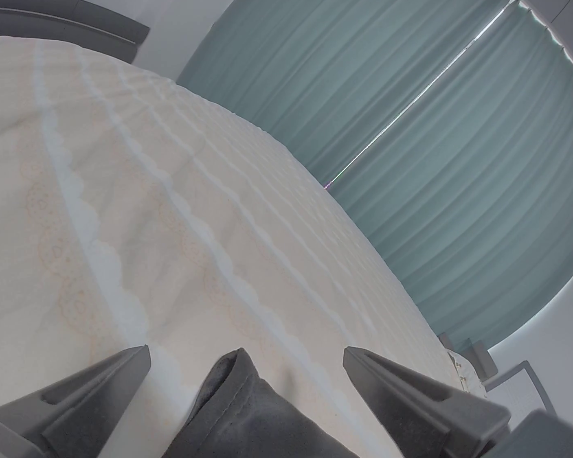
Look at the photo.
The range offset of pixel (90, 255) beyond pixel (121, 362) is 2.4 cm.
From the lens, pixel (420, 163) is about 117.6 cm away.
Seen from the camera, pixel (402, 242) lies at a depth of 127.7 cm.
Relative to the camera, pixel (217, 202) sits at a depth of 20.0 cm.
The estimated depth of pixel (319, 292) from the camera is 23.1 cm.
